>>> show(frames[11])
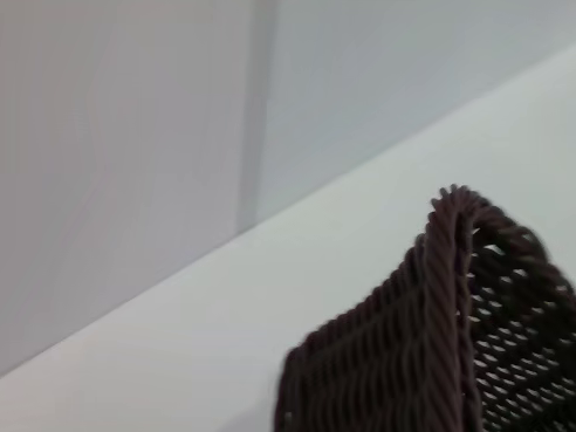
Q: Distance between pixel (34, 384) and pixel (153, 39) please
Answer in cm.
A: 24.5
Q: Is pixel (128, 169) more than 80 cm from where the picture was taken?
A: no
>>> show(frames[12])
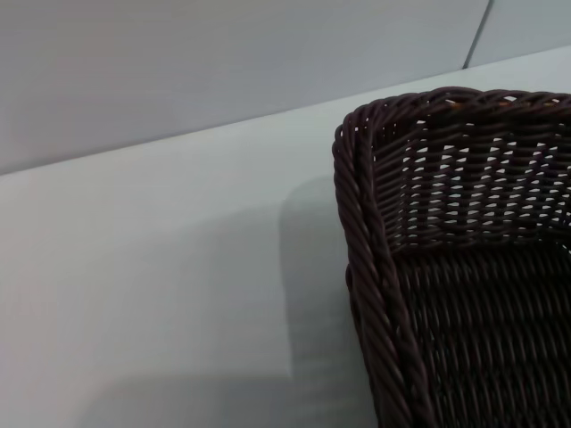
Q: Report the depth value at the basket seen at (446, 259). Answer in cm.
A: 38.5
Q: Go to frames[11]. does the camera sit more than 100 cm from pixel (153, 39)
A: no
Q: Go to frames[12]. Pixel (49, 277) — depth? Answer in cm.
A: 38.5
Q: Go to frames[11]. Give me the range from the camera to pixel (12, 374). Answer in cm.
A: 49.3
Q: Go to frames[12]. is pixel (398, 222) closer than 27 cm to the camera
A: no
